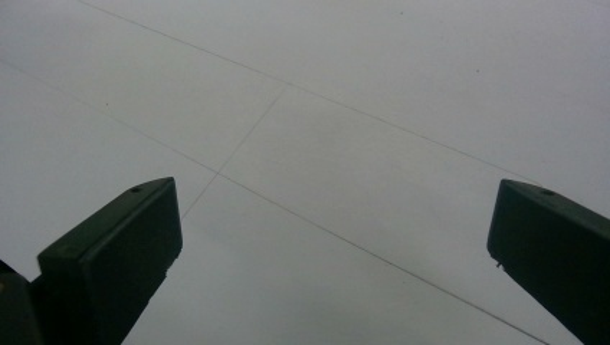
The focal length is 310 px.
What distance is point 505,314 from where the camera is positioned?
166mm

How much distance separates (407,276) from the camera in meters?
0.177

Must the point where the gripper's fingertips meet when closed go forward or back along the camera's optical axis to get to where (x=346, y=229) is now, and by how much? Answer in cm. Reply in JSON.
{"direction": "forward", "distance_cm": 7.8}

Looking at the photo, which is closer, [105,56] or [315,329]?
[315,329]

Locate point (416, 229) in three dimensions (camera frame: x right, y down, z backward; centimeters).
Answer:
(6.8, 3.5, -18.9)

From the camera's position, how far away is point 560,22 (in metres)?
0.277

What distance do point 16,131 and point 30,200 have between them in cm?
6.7

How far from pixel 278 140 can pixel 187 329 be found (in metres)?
0.129

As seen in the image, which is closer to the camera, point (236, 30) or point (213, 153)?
point (213, 153)

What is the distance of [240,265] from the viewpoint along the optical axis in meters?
0.181

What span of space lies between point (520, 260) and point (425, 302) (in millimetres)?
100

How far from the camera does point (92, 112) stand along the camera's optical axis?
0.784ft

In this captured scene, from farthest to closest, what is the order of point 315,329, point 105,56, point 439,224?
point 105,56 → point 439,224 → point 315,329

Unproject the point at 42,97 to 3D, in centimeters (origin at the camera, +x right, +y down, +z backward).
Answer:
(-21.0, -6.0, -24.8)

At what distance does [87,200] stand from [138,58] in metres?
0.133

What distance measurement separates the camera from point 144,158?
218mm

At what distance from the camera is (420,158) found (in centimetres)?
21.3

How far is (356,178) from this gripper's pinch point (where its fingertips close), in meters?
0.097

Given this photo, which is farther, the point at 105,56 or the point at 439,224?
the point at 105,56

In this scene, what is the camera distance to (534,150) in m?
0.214

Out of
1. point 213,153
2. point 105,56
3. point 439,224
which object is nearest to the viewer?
point 439,224

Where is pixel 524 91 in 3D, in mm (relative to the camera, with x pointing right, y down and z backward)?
(169, -62, -239)

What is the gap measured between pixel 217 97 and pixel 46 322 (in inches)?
8.25

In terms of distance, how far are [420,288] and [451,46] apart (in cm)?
20.4

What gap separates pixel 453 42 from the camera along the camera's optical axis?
268 millimetres

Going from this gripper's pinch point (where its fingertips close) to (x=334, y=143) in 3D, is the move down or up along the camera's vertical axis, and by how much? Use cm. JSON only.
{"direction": "up", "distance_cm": 2.7}

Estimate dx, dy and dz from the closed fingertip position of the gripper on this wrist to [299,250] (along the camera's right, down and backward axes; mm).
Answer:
(-11, 40, -73)
